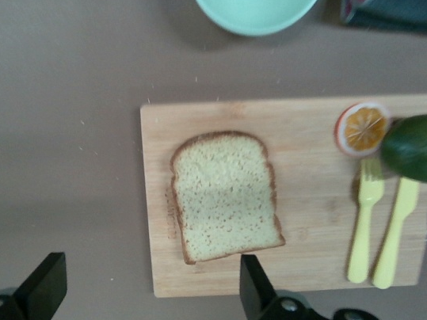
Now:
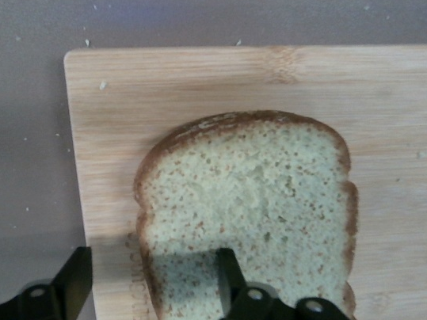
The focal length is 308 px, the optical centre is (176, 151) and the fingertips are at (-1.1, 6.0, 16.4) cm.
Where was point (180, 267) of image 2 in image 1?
[191, 203]
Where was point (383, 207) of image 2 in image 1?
[295, 178]
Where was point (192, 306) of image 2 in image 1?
[197, 224]
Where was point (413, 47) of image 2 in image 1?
[298, 100]
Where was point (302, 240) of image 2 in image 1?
[248, 191]
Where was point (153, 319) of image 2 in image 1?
[178, 236]
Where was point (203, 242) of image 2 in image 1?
[201, 191]
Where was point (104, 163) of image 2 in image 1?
[156, 155]
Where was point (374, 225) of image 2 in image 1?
[292, 188]
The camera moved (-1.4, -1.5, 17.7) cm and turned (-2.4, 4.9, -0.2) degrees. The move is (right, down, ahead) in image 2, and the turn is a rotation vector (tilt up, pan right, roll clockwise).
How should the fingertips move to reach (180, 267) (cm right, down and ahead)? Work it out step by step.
In image 1: (191, 203)
Lens distortion: small
With the camera's turn undone = (191, 203) rotated by (2.4, -4.9, 0.2) degrees = (164, 190)
Disparity in y = 190 - 267 = -77 px
Pixels from centre = 190 - 151 = 39 px
Depth = (focal length × move down - pixels from centre × move ahead) / disparity = (308 × (-1.5) - 39 × 17.7) / (-77) = (-462 - 690.3) / (-77) = -1152.3 / (-77) = 15.0 cm
Right of the camera = (x - centre x) × depth / focal length = (180 - 176) × 15.0 / 308 = 0.2 cm
Down from the camera = (y - centre y) × depth / focal length = (267 - 151) × 15.0 / 308 = 5.6 cm
Offset = (right, down, depth) - fingertips = (0.2, 5.6, 15.0) - (-1.1, 6.0, 16.4) = (1.3, -0.4, -1.4) cm
Is that point where the fingertips would close? yes
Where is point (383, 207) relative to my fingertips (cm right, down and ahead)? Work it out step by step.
In image 1: (295, 178)
Lens distortion: small
With the camera's turn undone = (295, 178) rotated by (2.4, -4.9, 0.2) degrees = (265, 165)
Disparity in x = 265 - 383 = -118 px
Pixels from centre = 265 - 176 = 89 px
Depth = (focal length × move right - pixels from centre × move ahead) / disparity = (308 × (-1.4) - 89 × 17.7) / (-118) = (-431.2 - 1575.3) / (-118) = -2006.5 / (-118) = 17.0 cm
Right of the camera ≈ 11.6 cm
Down from the camera ≈ 3.1 cm
Offset = (right, down, depth) - fingertips = (11.6, 3.1, 17.0) - (-1.1, 6.0, 16.4) = (12.7, -2.9, 0.6) cm
Is that point where the fingertips would close? no
